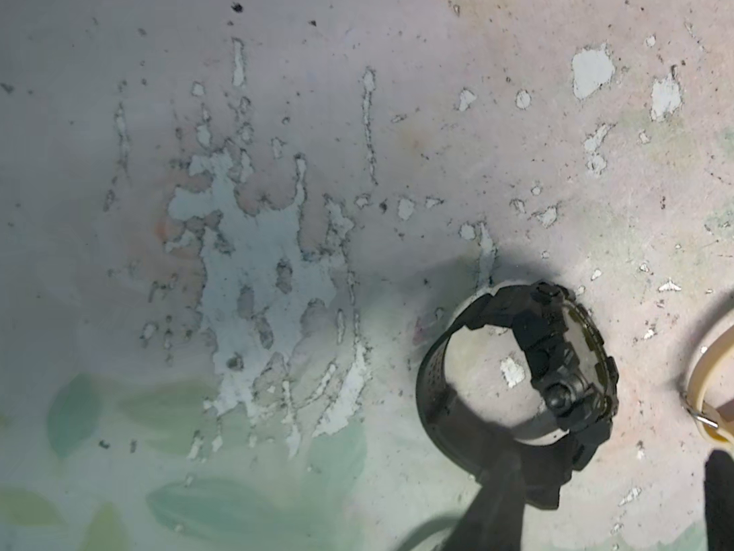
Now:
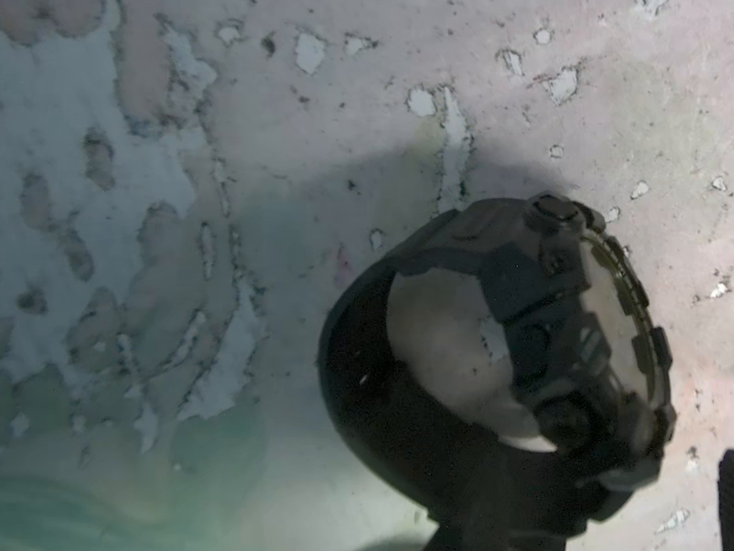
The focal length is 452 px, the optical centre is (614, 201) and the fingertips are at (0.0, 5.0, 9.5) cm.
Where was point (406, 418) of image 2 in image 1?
[459, 422]
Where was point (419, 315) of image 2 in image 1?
[464, 360]
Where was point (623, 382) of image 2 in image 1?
[587, 379]
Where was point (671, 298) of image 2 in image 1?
[619, 340]
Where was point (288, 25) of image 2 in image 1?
[394, 195]
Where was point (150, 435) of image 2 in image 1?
[294, 447]
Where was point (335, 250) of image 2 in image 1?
[415, 321]
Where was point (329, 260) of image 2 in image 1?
[410, 328]
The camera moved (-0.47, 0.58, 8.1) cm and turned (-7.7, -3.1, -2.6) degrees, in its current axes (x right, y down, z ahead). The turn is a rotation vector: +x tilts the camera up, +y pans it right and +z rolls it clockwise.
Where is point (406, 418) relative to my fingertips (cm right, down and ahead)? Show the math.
Match in image 1: (459, 422)
Lens distortion: small
With the camera's turn undone = (459, 422) rotated by (7.7, 3.1, 2.6) degrees = (485, 342)
Disparity in x = 485 - 406 = 79 px
Pixels from centre = 485 - 614 = -129 px
Depth = (focal length × move right - pixels from centre × move ahead) / disparity = (452 × (-0.47) - (-129) × 8.1) / 79 = (-212.44 - (-1044.9)) / 79 = 832.46 / 79 = 10.5 cm
Right of the camera ≈ -4.8 cm
Down from the camera ≈ 4.7 cm
Offset = (right, down, depth) - fingertips = (-4.8, 4.7, 10.5) - (0.0, 5.0, 9.5) = (-4.8, -0.3, 1.0) cm
Between the fingers? maybe
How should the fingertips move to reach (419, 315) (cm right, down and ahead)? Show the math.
Match in image 1: (464, 360)
Lens distortion: small
With the camera's turn undone = (464, 360) rotated by (7.7, 3.1, 2.6) degrees = (490, 287)
Disparity in x = 490 - 419 = 71 px
Pixels from centre = 490 - 614 = -124 px
Depth = (focal length × move right - pixels from centre × move ahead) / disparity = (452 × (-0.47) - (-124) × 8.1) / 71 = (-212.44 - (-1004.4)) / 71 = 791.96 / 71 = 11.2 cm
Right of the camera ≈ -4.8 cm
Down from the camera ≈ 2.6 cm
Offset = (right, down, depth) - fingertips = (-4.8, 2.6, 11.2) - (0.0, 5.0, 9.5) = (-4.8, -2.4, 1.7) cm
Between the fingers? no
